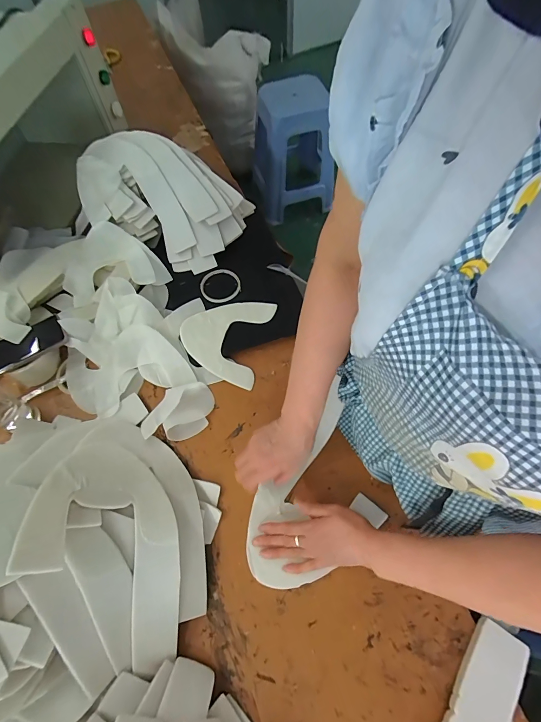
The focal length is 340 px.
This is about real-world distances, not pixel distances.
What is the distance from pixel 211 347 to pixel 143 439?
21.2 centimetres

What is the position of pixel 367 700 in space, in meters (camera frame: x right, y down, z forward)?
(0.126, 0.443, 0.400)

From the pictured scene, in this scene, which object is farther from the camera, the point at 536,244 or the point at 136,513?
the point at 136,513

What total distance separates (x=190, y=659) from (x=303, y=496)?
0.27 meters

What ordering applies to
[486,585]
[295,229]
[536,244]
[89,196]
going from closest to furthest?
1. [536,244]
2. [486,585]
3. [89,196]
4. [295,229]

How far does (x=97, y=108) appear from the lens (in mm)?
942

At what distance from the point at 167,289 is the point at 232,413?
31.8 cm

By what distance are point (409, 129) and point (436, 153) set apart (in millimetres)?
22

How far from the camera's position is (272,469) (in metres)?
0.46

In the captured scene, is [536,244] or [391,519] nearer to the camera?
[536,244]

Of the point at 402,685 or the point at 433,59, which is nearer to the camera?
the point at 433,59

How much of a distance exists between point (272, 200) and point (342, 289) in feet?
4.66

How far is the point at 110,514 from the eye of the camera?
1.405 ft

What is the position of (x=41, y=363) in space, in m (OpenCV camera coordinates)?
(-0.433, 0.011, 0.614)

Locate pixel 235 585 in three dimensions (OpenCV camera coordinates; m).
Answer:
(-0.053, 0.338, 0.467)

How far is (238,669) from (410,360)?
1.562 feet

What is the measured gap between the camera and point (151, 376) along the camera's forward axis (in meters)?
0.62

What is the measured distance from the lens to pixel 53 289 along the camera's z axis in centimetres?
69.4

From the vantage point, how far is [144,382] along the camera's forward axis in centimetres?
62.9

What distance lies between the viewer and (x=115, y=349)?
2.107ft

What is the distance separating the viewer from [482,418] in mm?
206

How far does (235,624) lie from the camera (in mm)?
442

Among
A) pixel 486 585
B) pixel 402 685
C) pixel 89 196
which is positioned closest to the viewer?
pixel 486 585
